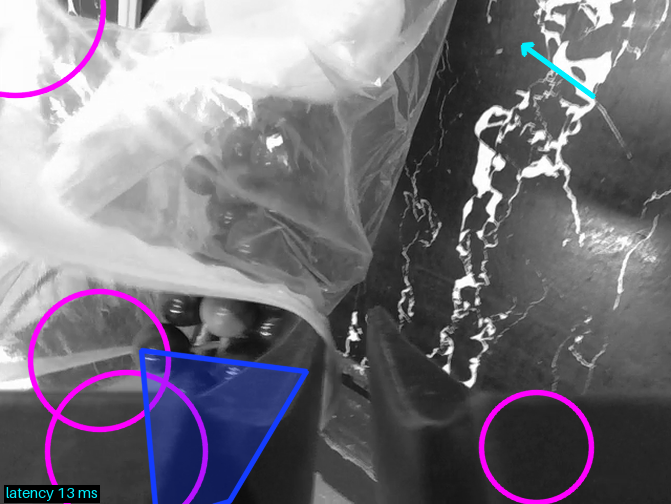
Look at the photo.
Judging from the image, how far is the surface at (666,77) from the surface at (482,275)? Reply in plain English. ~13.8 cm
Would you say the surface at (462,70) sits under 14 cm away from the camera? Nope.
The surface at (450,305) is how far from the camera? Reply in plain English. 30.4 cm.
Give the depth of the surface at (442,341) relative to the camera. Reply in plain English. 31.4 cm.
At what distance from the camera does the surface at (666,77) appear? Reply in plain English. Its depth is about 20.2 cm.
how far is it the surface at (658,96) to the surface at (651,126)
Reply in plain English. The distance is about 1.4 cm.
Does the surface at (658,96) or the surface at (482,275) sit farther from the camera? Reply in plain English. I think the surface at (482,275).
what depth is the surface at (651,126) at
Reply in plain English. Maybe 21.0 cm.
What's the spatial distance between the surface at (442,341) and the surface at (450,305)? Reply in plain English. About 2.9 cm, straight-line.
